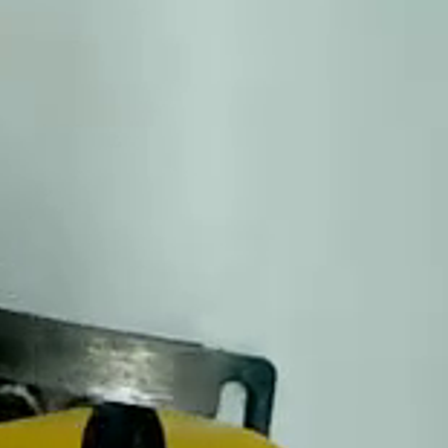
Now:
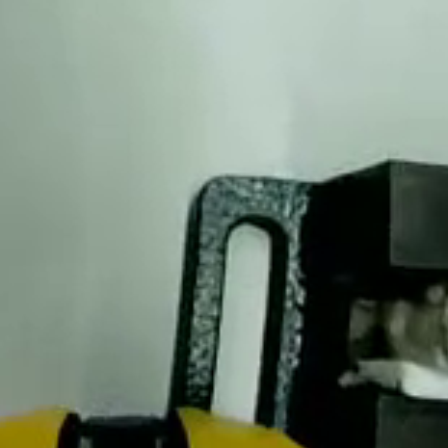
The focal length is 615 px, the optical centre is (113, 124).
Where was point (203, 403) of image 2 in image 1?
out of view
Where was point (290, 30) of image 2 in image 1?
out of view
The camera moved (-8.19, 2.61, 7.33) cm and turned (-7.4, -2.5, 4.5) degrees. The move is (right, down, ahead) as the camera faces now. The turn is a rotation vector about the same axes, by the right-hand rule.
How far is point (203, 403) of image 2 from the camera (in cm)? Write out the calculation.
In image 1: out of view, so can't triangulate
Depth by eye ≈ 12.6 cm
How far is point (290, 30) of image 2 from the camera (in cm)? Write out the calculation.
In image 1: out of view, so can't triangulate
Depth by eye ≈ 15.7 cm
